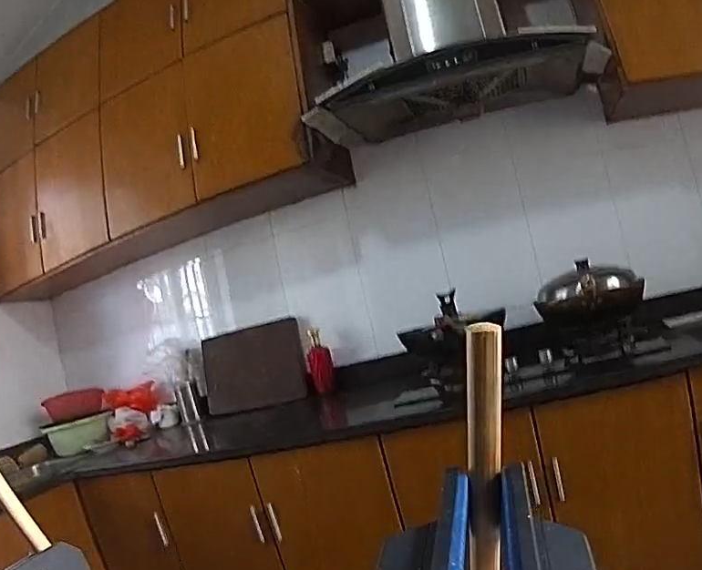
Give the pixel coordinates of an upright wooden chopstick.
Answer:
[484, 407]

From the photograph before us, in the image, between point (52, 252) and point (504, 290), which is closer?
point (504, 290)

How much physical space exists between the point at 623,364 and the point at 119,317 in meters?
2.005

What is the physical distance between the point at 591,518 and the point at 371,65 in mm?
1636

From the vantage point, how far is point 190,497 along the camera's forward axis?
151.1 cm

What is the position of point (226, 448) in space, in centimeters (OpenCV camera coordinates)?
(-35.4, 43.2, 147.2)

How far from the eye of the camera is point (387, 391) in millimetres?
1655

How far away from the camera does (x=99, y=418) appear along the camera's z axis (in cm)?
208.7

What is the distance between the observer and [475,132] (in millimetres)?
1823

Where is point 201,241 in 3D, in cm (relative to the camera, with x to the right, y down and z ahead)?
(-59.3, -17.5, 217.1)

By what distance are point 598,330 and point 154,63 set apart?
170.4 cm

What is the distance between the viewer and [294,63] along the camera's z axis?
1.629 meters

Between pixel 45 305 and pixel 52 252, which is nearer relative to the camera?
pixel 52 252

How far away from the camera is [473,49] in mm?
1359

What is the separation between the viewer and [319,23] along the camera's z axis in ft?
6.159

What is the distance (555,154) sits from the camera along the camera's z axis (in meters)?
1.733

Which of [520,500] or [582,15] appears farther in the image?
[582,15]

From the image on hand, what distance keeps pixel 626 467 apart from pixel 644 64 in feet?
3.523
